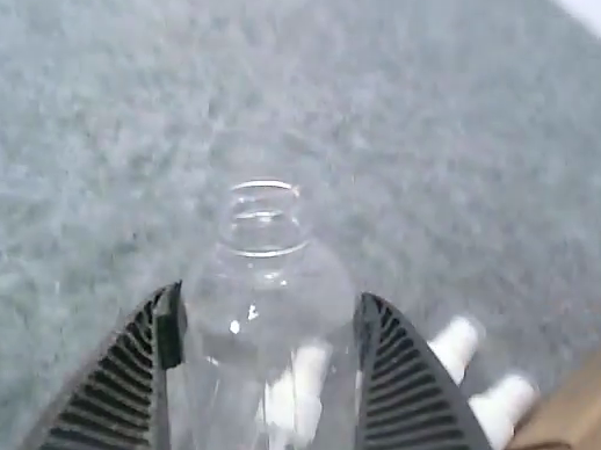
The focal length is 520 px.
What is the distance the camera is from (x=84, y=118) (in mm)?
281

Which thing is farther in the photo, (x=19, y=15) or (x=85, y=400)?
(x=19, y=15)

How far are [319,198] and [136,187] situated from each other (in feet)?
0.32

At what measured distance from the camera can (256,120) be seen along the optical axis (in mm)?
303

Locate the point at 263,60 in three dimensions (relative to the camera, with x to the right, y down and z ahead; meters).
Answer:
(-0.023, -0.103, 0.328)

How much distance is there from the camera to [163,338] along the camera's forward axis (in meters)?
0.11

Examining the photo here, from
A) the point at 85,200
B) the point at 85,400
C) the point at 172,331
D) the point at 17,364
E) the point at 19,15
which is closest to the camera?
the point at 85,400

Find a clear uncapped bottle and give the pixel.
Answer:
(260, 302)

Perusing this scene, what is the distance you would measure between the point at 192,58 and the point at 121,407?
0.878 feet

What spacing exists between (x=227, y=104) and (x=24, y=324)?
0.517 feet

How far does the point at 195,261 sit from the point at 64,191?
0.245 ft

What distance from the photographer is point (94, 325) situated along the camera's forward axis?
0.23 meters

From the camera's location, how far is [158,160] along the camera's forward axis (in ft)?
0.91

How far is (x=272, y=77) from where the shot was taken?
12.71 inches

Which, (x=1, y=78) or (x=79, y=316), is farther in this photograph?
(x=1, y=78)

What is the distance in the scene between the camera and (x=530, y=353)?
0.878 ft

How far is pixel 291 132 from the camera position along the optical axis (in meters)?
0.30

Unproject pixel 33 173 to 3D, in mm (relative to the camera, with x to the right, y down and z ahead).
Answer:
(-133, -26, 259)
